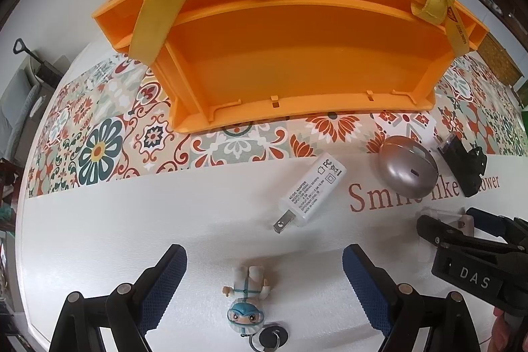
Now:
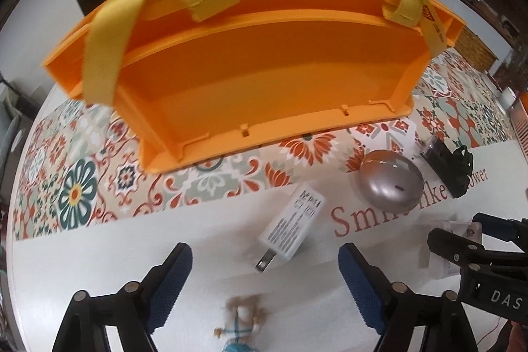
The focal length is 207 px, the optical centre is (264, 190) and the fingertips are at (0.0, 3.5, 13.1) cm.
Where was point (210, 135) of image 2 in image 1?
[242, 102]
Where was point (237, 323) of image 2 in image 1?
[247, 283]
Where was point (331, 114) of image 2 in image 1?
[356, 97]
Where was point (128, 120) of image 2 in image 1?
[165, 80]
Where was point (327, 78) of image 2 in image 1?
[356, 63]
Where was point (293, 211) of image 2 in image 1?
[315, 176]
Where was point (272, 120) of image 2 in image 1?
[302, 96]
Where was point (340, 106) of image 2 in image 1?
[365, 91]
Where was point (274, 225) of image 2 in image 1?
[296, 187]
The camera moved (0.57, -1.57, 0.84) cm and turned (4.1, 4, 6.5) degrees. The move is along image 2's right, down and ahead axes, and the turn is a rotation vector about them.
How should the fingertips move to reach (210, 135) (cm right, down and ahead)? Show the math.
In image 1: (242, 102)
Lens distortion: too large to triangulate
Depth ≈ 16.4 cm
Right of the camera ≈ -4.5 cm
Down from the camera ≈ -4.6 cm
From the fingertips = (right, down, depth) − fingertips = (-4.5, -4.6, 16.4) − (0.0, 3.5, 13.1) = (-4.5, -8.1, 3.3) cm
Is that point where the fingertips would close? no
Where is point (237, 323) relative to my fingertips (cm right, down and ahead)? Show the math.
In image 1: (247, 283)
Lens distortion: too large to triangulate
Depth ≈ 11.8 cm
Right of the camera ≈ -1.8 cm
Down from the camera ≈ 9.1 cm
From the fingertips = (right, down, depth) − fingertips = (-1.8, 9.1, 11.8) − (0.0, 3.5, 13.1) = (-1.8, 5.6, -1.3) cm
Is that point where the fingertips would close? no
